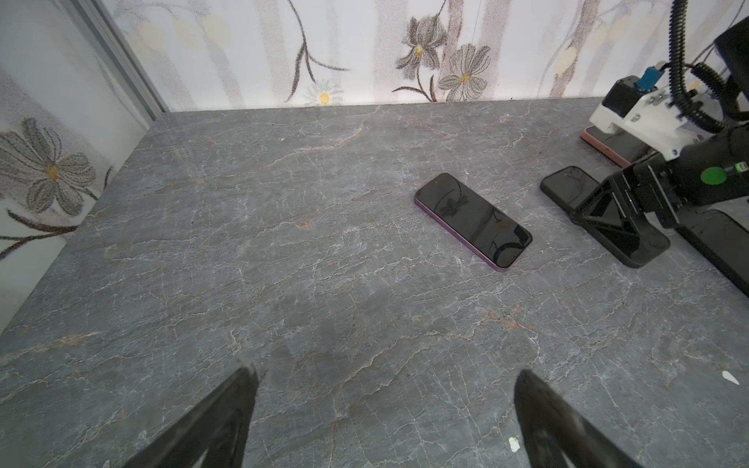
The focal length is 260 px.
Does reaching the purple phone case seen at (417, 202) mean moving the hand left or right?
right
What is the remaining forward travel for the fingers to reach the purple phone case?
26.6 centimetres
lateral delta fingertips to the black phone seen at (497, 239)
right by 14.1 centimetres
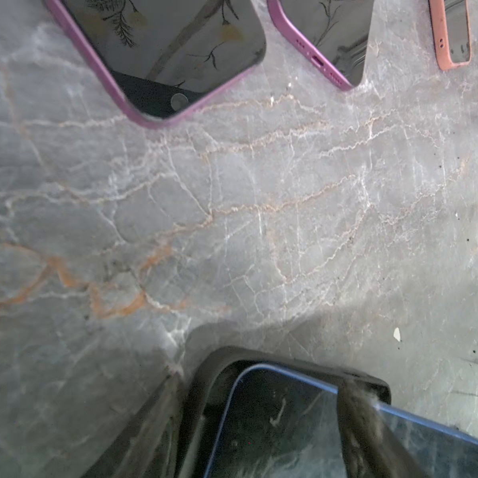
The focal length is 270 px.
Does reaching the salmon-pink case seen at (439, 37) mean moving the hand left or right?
right
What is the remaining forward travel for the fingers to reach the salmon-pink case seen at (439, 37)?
23.5 centimetres
